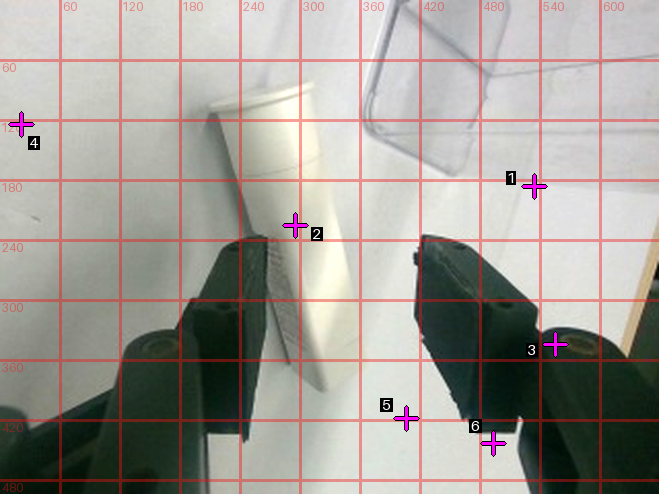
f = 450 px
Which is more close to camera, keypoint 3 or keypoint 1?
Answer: keypoint 3
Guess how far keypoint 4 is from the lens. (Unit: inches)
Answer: ~3.7 inches
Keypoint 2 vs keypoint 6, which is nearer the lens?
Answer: keypoint 2
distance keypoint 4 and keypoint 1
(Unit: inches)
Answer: ~8.3 inches
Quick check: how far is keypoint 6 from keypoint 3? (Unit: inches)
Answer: ~8.0 inches
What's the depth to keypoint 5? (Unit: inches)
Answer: ~7.7 inches
